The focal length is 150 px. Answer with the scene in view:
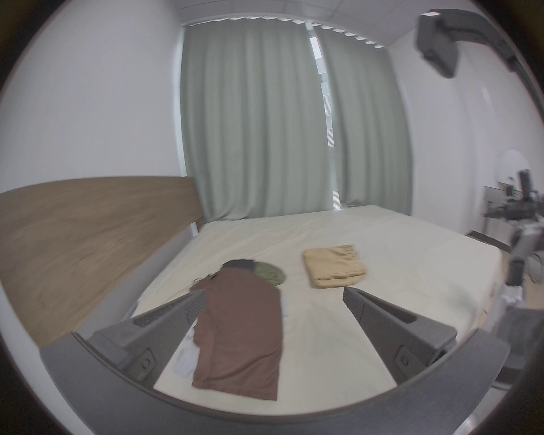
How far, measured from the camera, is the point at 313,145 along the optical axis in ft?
4.550

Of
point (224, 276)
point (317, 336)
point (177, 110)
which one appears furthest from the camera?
point (177, 110)

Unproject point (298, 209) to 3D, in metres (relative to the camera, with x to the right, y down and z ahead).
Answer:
(0.281, -0.093, 1.556)

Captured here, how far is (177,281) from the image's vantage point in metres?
0.514

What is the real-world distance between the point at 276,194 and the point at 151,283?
49.47 inches

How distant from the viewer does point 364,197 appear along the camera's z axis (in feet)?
5.268

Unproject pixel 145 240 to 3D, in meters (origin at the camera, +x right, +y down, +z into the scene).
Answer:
(-0.597, 0.106, 0.557)

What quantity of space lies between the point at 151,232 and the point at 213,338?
62.3 cm

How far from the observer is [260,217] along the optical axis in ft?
4.788

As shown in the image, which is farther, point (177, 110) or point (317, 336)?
point (177, 110)

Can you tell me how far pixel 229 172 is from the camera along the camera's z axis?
4.409 feet

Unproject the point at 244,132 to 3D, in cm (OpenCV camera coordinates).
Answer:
(-26.3, -82.5, 128.6)

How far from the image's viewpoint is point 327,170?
57.64 inches

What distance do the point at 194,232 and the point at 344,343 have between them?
1293 millimetres

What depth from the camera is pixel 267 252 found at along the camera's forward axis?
0.760 m

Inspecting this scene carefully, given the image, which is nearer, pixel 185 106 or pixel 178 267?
pixel 178 267

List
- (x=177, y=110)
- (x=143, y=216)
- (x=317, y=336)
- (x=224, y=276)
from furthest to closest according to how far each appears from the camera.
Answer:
(x=177, y=110)
(x=143, y=216)
(x=224, y=276)
(x=317, y=336)

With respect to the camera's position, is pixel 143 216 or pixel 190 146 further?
pixel 190 146

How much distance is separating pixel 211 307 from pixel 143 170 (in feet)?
2.793

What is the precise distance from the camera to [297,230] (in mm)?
1046

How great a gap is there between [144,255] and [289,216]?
1.194 meters

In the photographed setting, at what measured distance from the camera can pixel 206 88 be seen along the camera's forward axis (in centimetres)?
105.6

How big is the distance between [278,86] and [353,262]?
1.663 m
